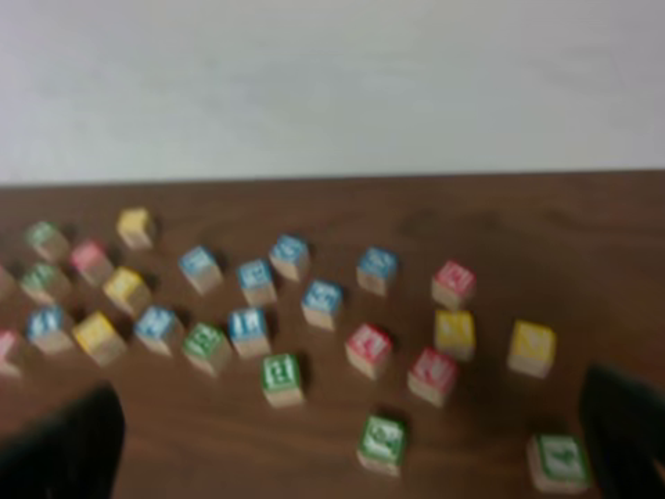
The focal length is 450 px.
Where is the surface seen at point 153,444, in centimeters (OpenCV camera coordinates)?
(-15.5, 16.9, 39.1)

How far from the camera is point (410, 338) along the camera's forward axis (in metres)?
0.428

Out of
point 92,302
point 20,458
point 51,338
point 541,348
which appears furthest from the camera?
point 92,302

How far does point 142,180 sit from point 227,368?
0.335 m

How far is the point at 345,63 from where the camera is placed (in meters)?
0.475

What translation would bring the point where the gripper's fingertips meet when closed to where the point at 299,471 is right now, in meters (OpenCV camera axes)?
(-0.027, 0.145, 0.268)

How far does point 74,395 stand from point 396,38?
0.470 m

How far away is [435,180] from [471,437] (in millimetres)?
315

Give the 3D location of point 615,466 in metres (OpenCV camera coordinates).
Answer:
(0.053, 0.040, 0.082)

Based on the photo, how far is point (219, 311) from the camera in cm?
47.4

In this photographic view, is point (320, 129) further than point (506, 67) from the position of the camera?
Yes

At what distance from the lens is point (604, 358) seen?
39.4 cm

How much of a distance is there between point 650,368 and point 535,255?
5.73 inches

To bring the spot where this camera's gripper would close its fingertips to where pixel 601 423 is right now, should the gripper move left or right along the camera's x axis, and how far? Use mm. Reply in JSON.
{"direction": "right", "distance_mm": 51}

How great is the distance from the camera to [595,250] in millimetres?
470

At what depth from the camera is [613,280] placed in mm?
443

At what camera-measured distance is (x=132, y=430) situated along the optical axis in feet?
1.316

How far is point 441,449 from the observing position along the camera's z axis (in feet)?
1.185

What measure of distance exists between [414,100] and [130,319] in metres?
0.389

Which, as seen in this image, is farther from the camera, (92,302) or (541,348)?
(92,302)

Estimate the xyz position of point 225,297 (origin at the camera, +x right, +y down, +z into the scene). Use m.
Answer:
(-0.115, 0.051, 0.484)

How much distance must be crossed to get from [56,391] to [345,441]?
0.285 m

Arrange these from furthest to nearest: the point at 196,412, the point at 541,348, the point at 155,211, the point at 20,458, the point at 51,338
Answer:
the point at 155,211 > the point at 51,338 > the point at 196,412 > the point at 541,348 > the point at 20,458

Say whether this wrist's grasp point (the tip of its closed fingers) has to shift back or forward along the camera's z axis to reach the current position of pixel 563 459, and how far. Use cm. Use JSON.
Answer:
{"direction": "forward", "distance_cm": 22.4}

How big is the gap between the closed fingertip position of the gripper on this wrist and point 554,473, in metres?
0.297

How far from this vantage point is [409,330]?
43.5 centimetres

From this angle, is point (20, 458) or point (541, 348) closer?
point (20, 458)
